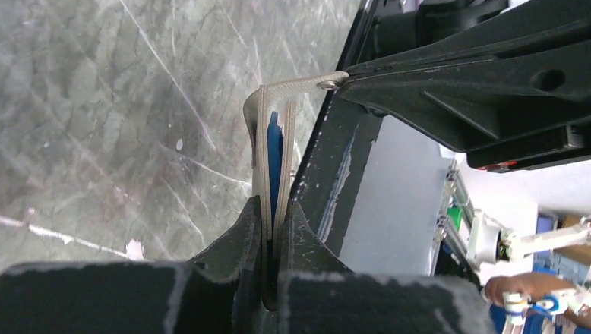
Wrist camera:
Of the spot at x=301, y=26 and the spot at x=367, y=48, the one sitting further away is the spot at x=367, y=48.
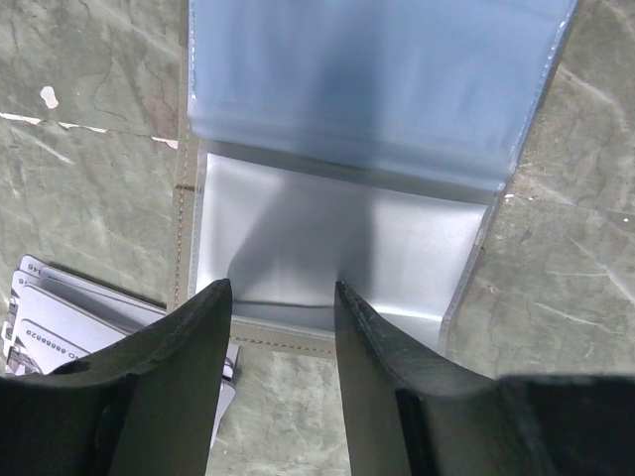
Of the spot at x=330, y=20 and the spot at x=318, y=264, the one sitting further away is the spot at x=318, y=264.
